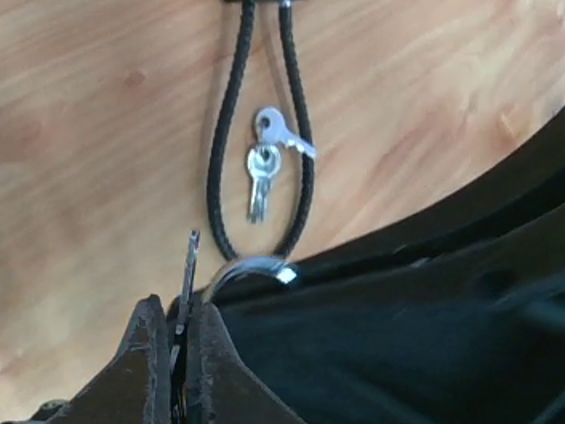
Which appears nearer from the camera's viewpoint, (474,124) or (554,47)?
(474,124)

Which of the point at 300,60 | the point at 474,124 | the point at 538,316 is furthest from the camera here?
the point at 474,124

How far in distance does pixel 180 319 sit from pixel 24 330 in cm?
10.6

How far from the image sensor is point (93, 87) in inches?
8.93

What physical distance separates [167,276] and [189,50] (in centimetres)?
8.5

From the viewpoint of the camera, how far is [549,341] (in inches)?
5.85

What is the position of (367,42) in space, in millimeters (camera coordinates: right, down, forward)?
(39, -81, 341)

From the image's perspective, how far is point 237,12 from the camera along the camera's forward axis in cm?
27.5

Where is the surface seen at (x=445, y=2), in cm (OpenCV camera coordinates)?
(8.6, -11.3, 39.3)

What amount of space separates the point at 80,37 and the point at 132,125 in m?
0.035

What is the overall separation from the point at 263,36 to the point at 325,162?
0.221ft

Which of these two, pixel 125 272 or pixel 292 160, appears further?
pixel 292 160

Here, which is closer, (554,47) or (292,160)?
(292,160)

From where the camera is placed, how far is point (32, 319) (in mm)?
215

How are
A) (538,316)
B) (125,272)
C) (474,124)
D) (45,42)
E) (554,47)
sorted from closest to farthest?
1. (538,316)
2. (45,42)
3. (125,272)
4. (474,124)
5. (554,47)

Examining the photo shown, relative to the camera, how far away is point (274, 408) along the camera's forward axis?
3.59 inches

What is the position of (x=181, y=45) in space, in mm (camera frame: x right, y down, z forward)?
(-38, -61, 254)

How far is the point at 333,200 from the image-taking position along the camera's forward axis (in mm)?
331

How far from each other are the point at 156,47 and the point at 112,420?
0.608 feet

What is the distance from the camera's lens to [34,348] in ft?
0.709

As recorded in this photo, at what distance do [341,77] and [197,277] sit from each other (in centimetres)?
12.2

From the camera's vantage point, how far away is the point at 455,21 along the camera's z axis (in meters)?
0.402

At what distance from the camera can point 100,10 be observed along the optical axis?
227 mm
